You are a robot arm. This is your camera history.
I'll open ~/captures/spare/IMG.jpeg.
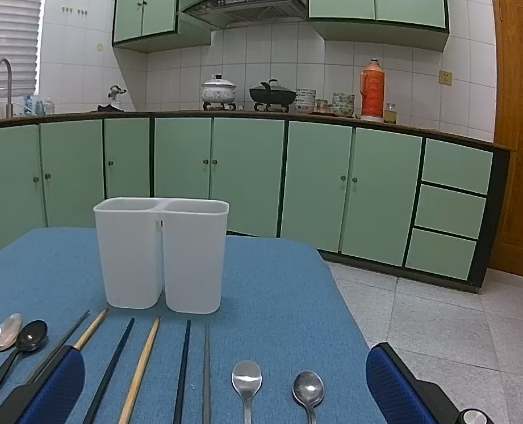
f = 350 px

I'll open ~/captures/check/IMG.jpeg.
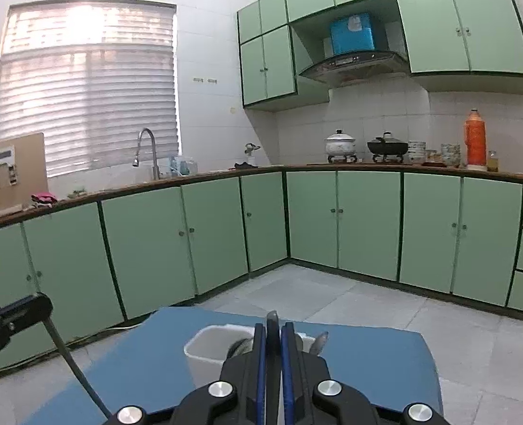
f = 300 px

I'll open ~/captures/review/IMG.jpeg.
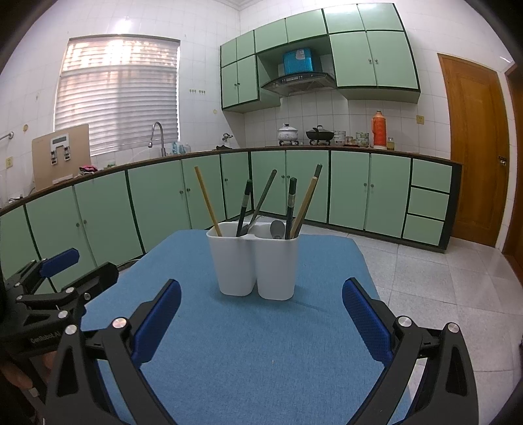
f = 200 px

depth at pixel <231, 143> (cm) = 267
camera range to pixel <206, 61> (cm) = 199
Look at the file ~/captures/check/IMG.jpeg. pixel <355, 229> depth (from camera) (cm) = 193
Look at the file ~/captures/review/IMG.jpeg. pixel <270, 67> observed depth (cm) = 204
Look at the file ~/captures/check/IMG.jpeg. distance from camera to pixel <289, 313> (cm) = 162
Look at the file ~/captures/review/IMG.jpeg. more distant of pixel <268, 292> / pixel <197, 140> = pixel <197, 140>
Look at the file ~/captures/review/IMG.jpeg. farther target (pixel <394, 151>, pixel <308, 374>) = pixel <394, 151>
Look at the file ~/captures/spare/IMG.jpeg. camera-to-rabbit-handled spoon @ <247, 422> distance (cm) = 24
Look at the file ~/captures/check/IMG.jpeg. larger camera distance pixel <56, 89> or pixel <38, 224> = pixel <56, 89>
